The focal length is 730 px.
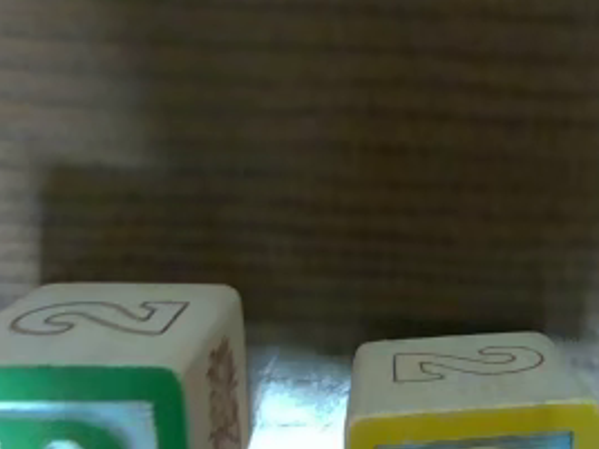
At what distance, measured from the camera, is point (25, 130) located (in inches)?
4.50

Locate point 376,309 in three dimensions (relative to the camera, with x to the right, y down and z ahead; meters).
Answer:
(0.012, 0.013, 0.113)

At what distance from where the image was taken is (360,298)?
0.370ft

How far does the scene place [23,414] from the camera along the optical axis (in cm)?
9.0

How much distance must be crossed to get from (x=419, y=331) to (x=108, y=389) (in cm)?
4.7

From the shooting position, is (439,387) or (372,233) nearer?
(439,387)

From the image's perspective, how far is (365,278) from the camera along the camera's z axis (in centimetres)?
11.2

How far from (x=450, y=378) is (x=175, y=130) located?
0.175 ft

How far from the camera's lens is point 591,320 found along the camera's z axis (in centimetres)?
10.8

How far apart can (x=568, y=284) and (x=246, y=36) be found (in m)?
0.060

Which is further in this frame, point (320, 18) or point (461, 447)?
point (320, 18)

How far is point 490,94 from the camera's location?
10.3cm

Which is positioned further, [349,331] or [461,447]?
[349,331]

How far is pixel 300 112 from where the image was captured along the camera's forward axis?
4.24 inches

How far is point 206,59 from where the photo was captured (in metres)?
0.108

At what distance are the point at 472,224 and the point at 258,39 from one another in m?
0.041

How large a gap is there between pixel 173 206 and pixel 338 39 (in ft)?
0.113

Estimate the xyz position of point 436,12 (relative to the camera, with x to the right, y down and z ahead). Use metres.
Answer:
(0.019, -0.030, 0.102)

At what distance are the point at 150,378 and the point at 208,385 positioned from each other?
0.011m

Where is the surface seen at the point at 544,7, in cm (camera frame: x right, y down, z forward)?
(3.4, -3.1, 9.9)

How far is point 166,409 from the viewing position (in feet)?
0.289
